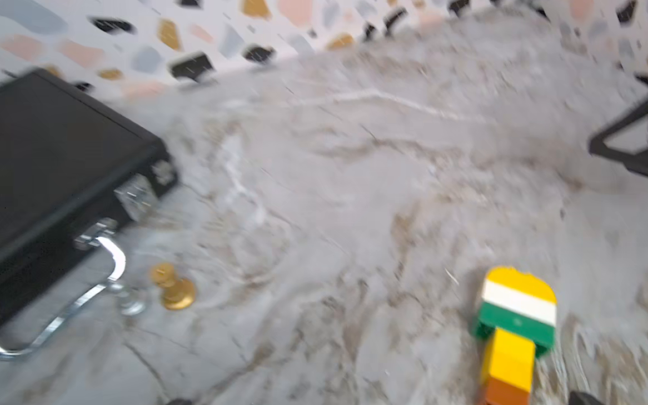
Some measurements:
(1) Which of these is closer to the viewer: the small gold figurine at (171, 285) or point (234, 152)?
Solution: small gold figurine at (171, 285)
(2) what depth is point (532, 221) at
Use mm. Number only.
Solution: 390
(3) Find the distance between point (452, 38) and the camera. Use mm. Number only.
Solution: 615
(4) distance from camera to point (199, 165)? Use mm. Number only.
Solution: 457
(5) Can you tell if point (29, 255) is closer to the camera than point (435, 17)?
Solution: yes
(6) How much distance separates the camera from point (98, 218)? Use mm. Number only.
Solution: 381
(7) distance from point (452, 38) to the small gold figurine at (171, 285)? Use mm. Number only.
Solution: 550
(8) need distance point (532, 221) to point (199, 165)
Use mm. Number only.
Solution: 383
